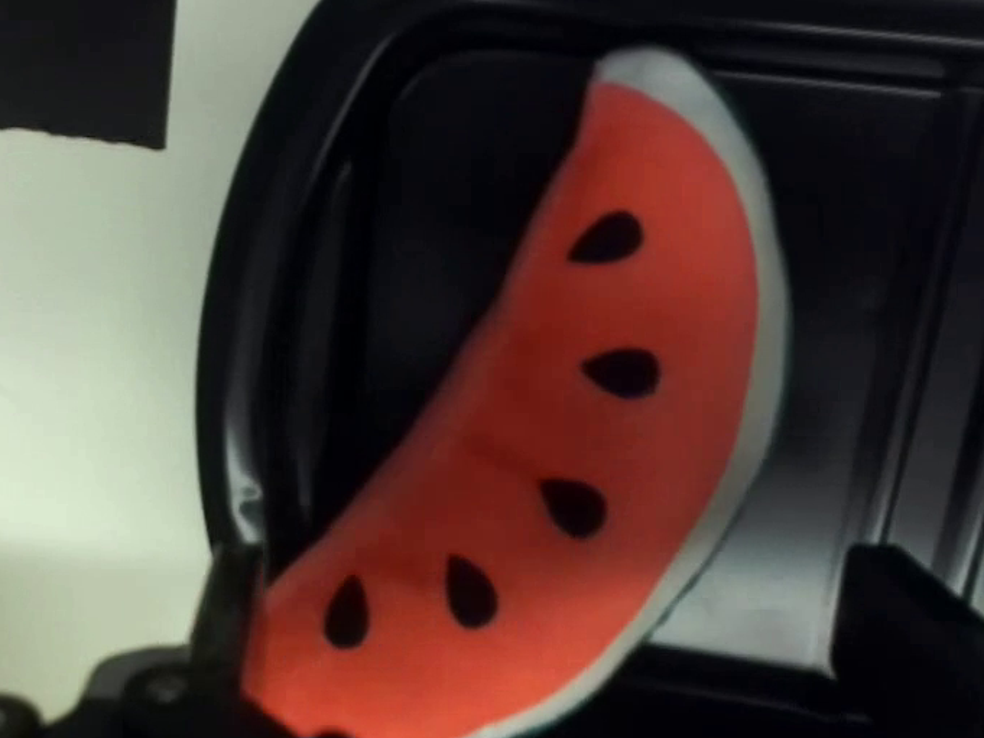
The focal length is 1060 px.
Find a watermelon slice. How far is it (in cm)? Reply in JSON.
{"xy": [509, 558], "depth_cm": 16.4}
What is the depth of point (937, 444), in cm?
19.9
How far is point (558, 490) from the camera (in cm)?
16.4
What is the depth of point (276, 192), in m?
0.185
